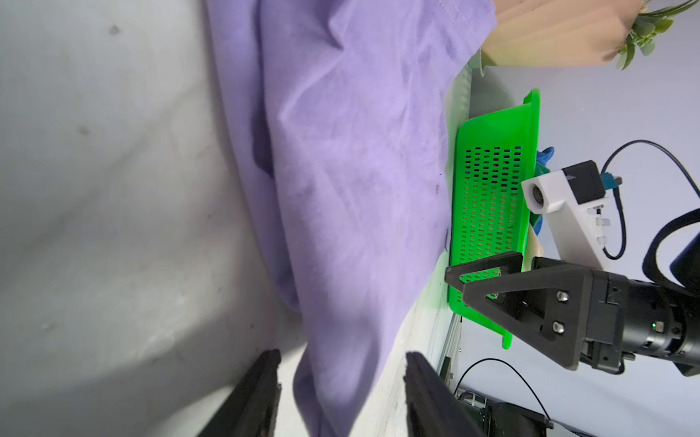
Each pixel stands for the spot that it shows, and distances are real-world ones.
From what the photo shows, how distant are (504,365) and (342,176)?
0.80 meters

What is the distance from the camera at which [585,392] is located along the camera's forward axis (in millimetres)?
613

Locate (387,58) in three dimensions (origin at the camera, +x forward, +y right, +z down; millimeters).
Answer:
(101, 14, -57)

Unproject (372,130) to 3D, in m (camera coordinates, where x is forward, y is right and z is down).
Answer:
(0.096, 0.008, -0.030)

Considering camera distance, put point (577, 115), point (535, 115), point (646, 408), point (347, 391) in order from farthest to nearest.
point (646, 408) → point (577, 115) → point (535, 115) → point (347, 391)

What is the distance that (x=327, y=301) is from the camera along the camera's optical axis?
0.276ft

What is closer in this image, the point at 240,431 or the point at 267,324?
the point at 240,431

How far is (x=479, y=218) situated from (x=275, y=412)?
37.5 centimetres

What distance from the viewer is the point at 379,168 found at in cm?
10.2

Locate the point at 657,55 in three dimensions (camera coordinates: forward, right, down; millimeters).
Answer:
(460, 519, -258)

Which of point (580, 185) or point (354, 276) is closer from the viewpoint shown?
point (354, 276)

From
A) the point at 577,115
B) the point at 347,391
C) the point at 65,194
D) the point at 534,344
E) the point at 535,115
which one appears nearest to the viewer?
the point at 65,194

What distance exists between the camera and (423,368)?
0.274 feet

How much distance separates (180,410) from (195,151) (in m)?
0.06

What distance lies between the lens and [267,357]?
0.292ft

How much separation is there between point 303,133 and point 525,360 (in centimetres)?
80.7

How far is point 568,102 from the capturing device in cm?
52.1

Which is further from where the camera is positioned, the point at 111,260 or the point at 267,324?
the point at 267,324

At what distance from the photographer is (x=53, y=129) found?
0.146 feet

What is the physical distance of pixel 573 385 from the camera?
62.2 cm

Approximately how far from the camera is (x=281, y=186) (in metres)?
0.07

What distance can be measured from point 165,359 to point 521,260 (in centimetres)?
31.4
